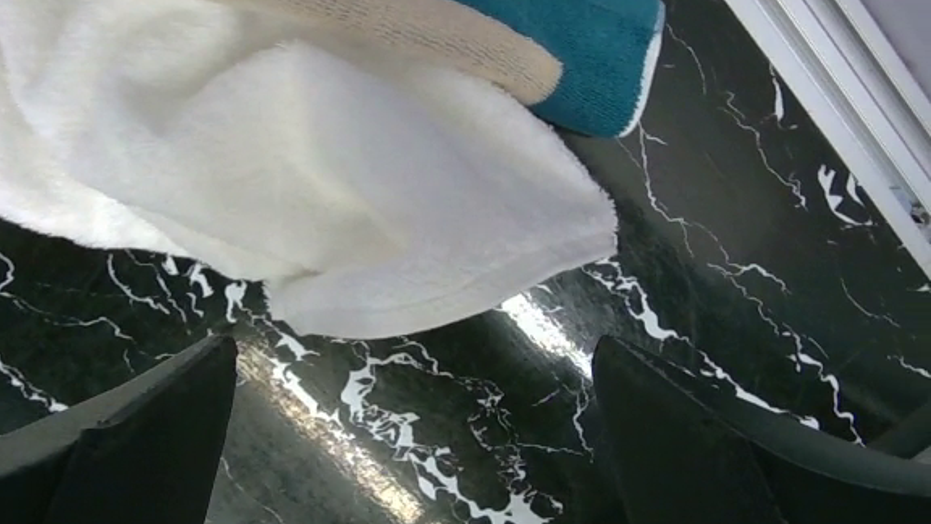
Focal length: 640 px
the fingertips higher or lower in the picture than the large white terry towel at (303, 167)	lower
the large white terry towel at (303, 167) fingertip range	4.6 inches
